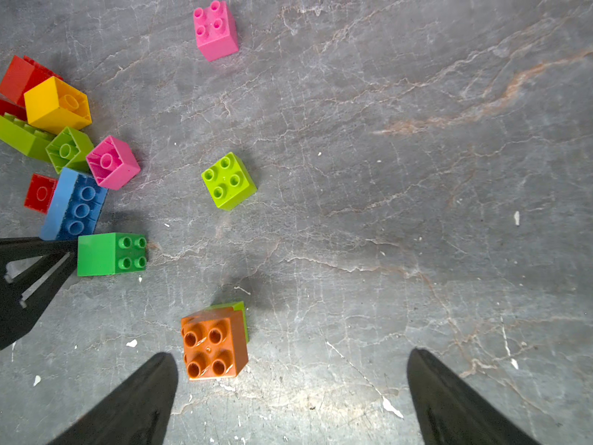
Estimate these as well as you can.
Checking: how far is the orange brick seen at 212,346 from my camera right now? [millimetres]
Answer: 148 millimetres
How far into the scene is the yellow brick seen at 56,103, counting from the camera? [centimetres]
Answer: 22.6 centimetres
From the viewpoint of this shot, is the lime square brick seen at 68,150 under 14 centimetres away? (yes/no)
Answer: no
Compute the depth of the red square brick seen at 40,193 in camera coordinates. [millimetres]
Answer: 234 millimetres
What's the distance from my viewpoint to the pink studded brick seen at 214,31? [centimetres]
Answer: 21.4 centimetres
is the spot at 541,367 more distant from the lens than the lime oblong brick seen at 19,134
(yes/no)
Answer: no
